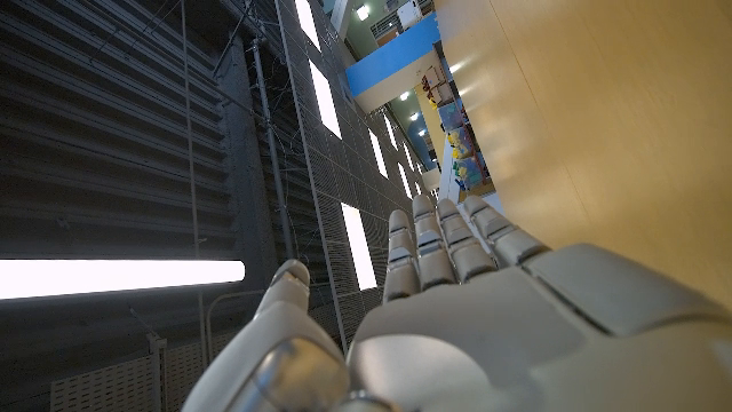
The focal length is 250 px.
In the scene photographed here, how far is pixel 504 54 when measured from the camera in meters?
0.483

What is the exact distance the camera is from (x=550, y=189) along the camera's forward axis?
1.613 feet

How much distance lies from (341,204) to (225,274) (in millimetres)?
1785

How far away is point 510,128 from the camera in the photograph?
614mm

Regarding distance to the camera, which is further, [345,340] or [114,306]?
[345,340]

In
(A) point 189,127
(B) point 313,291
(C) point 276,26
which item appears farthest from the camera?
(C) point 276,26

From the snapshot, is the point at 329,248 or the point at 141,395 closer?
the point at 141,395

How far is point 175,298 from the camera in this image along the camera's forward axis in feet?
5.350

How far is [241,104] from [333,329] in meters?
2.546

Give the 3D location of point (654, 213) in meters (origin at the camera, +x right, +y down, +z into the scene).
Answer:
(0.274, -0.005, 0.242)

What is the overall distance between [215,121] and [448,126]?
11.475 ft

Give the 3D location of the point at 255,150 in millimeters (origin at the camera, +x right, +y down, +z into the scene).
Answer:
(-1238, -696, 2809)

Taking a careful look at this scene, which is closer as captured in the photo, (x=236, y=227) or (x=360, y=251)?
(x=236, y=227)

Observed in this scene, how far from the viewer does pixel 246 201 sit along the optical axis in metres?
2.558

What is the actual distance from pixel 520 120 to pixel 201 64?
11.781ft

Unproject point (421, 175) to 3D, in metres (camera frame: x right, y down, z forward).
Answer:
(1.247, -0.912, 5.836)

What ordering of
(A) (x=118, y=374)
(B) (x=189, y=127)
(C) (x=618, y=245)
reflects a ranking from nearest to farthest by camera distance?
(C) (x=618, y=245), (A) (x=118, y=374), (B) (x=189, y=127)

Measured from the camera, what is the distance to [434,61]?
5151mm

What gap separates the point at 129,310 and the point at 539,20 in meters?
2.032

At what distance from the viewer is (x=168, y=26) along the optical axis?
2.500 meters

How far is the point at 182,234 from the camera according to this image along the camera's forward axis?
1.960m

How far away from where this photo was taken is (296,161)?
3454mm

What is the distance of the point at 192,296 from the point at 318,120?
8.328ft
